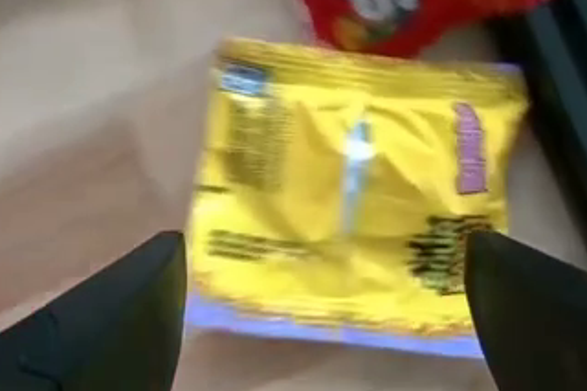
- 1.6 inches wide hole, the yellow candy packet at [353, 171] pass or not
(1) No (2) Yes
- (1) No
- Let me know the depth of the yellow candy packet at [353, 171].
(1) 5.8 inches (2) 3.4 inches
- (1) 5.8 inches
